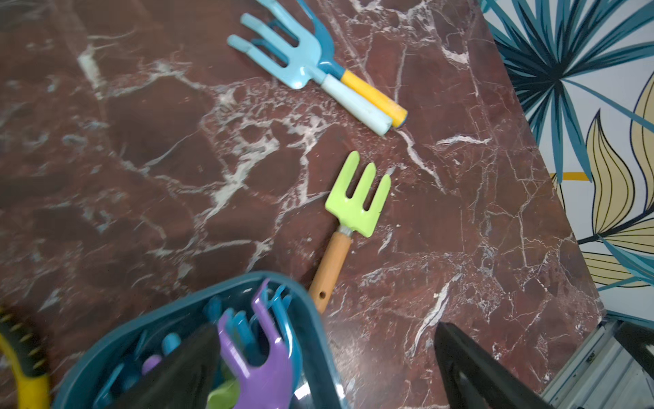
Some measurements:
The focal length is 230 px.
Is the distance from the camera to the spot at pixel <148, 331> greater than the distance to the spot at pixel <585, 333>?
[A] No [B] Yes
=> A
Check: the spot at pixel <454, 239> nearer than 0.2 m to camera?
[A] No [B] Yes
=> A
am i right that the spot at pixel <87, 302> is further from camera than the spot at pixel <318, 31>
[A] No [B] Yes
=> A
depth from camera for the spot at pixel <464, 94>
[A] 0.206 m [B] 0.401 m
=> B
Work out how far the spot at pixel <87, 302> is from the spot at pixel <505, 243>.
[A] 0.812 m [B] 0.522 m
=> B
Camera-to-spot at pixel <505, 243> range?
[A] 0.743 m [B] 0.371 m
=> B
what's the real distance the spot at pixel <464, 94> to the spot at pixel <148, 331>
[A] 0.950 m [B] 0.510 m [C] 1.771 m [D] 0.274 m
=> B
